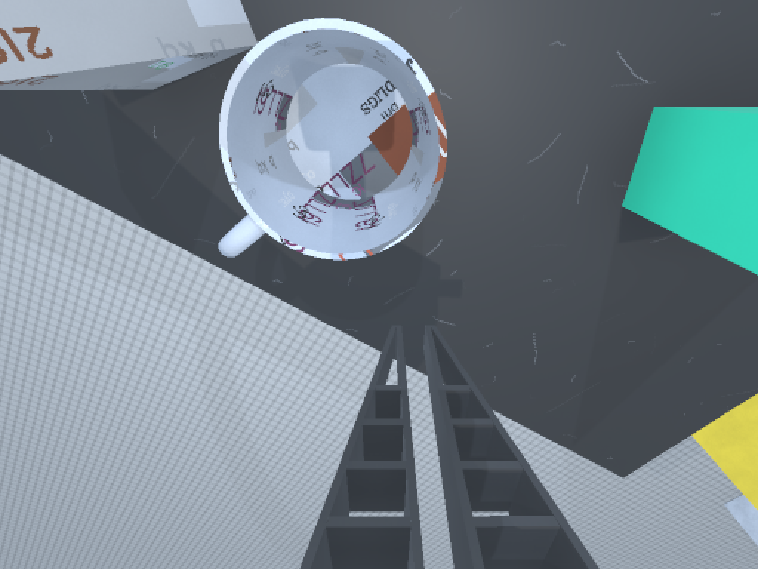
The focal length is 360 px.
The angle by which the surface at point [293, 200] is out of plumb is 7 deg.
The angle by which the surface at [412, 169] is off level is 80 deg.
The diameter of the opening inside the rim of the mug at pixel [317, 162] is 74 mm.
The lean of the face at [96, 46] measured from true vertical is 31 deg.
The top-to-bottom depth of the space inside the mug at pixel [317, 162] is 59 mm.
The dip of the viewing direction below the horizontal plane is 62 deg.
